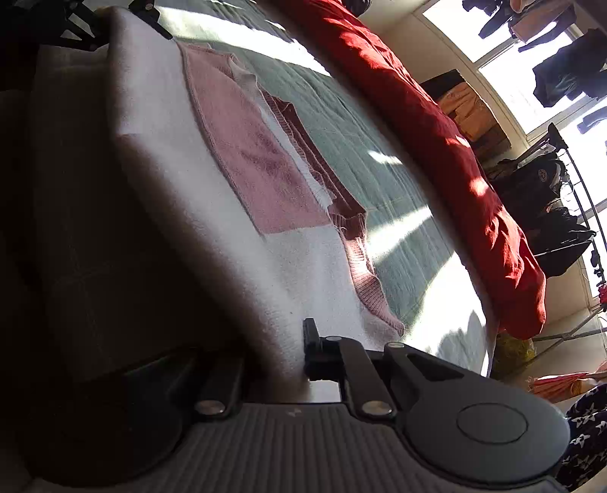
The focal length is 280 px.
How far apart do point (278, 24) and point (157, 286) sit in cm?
87.3

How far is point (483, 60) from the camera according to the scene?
152.1cm

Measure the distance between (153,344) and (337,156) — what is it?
1.205 ft

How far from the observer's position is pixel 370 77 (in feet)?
2.227

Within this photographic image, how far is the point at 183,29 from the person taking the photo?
0.339 meters

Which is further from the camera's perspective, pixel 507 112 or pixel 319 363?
pixel 507 112

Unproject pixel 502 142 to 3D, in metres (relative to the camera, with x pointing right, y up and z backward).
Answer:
(1.365, 0.778, -1.362)

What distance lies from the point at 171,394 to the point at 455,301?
562 mm

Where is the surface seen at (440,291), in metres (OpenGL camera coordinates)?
(0.264, -0.055, -0.461)

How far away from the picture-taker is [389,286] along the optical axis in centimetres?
35.8

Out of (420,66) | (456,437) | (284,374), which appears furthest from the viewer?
(420,66)

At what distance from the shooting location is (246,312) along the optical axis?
4.01 inches

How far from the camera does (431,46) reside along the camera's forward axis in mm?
1739

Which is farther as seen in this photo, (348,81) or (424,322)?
(348,81)

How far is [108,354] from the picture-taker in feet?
0.490

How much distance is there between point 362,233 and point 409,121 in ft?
1.806

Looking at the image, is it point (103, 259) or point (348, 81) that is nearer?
point (103, 259)

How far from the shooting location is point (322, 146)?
39.7cm

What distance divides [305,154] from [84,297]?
27.9 centimetres

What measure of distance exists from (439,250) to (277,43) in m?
0.614

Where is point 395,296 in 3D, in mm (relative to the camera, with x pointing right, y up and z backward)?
(136, -47, -359)

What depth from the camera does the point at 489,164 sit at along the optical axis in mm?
1576

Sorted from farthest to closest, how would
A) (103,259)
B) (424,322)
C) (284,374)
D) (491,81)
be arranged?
1. (491,81)
2. (424,322)
3. (103,259)
4. (284,374)
